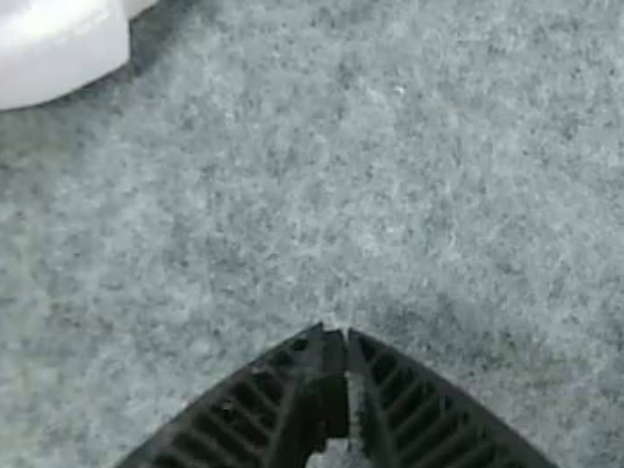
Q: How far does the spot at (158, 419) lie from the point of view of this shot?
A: 0.139 metres
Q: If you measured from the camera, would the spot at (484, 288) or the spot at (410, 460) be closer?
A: The spot at (410, 460)
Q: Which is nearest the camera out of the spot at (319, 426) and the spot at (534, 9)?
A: The spot at (319, 426)
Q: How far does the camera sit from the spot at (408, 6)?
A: 0.145 metres
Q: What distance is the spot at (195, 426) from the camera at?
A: 0.107 metres
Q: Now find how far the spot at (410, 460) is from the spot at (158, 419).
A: 0.053 metres
